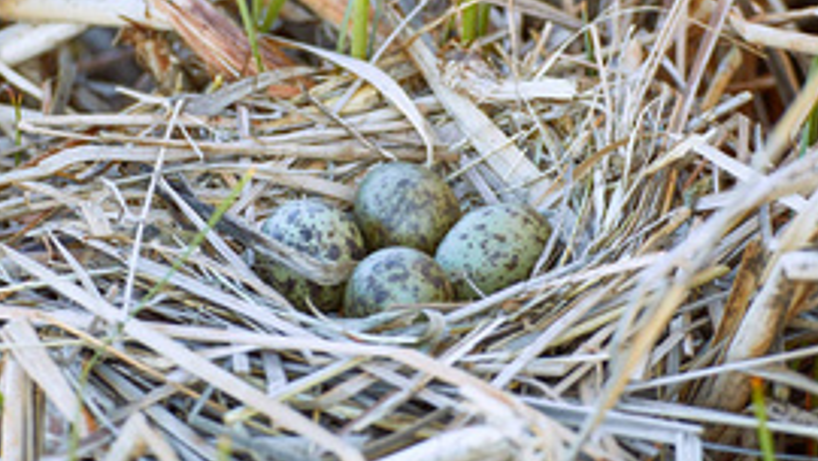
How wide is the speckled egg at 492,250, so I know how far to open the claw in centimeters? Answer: 3
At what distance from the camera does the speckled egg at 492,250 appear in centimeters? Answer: 71
